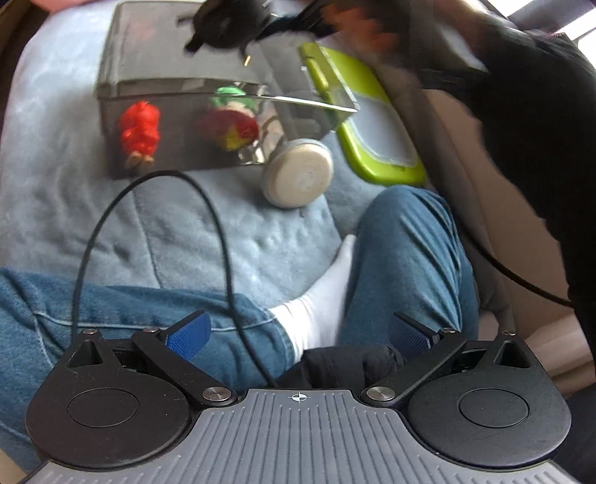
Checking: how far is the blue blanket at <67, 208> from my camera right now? approx. 0.228 m
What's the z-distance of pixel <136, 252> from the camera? approx. 0.269 m
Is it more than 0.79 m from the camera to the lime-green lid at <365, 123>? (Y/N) N
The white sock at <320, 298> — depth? approx. 0.360 m
